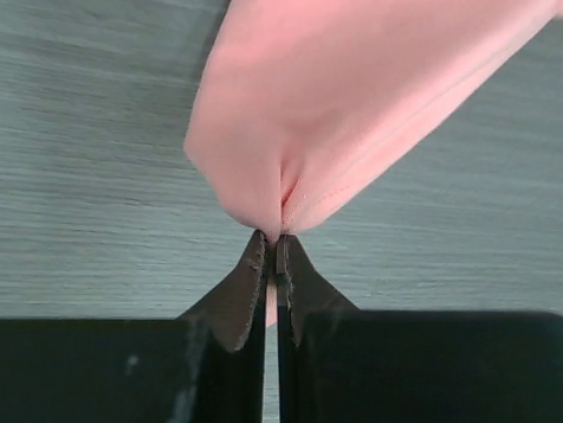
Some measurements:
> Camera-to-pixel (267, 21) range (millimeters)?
about 227 mm
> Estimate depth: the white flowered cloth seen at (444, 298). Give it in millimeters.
This photo doesn't show any white flowered cloth.
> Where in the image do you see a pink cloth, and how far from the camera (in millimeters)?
(368, 69), 240 mm
